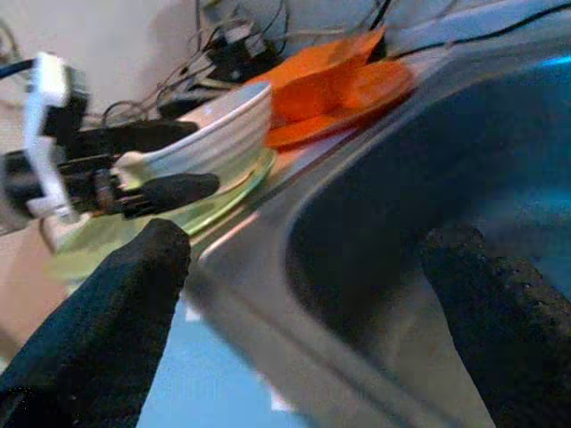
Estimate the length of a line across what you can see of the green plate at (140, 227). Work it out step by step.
Physical size ~ 22.1 cm
Endpoints: (46, 266), (266, 176)
Apparent size = sqrt((266 - 46)**2 + (266 - 176)**2) = 238 px
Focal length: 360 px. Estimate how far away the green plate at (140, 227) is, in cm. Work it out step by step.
Depth = focal length * physical size / apparent size = 360 * 22.1 / 238 = 33.4 cm
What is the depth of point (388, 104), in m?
0.35
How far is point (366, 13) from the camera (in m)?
0.53
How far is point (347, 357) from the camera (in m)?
0.15
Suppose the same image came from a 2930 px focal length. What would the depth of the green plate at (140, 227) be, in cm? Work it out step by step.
Depth = focal length * physical size / apparent size = 2930 * 22.1 / 238 = 272.1 cm
